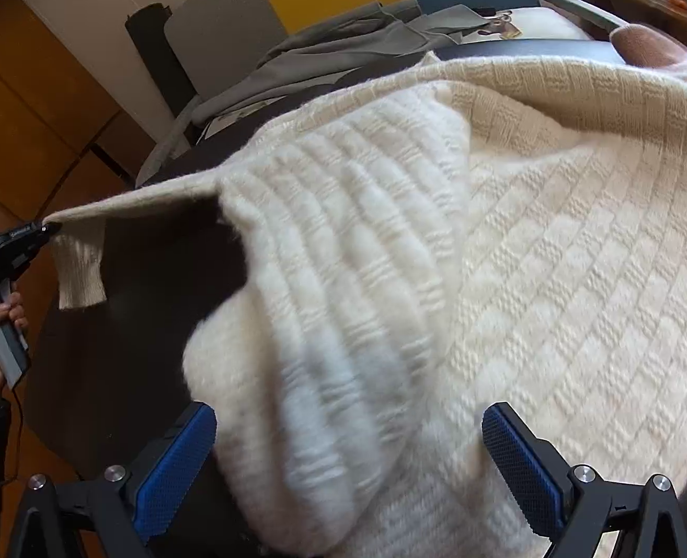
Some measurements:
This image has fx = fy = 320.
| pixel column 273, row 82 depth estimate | 26.5 inches |
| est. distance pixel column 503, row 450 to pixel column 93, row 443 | 14.4 inches |
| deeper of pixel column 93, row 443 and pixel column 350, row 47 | pixel column 350, row 47 |
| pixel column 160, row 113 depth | 46.4 inches |
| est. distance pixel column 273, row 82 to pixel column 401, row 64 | 17.9 inches |
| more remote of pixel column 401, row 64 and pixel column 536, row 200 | pixel column 401, row 64 |
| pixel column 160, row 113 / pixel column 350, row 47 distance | 41.4 inches |
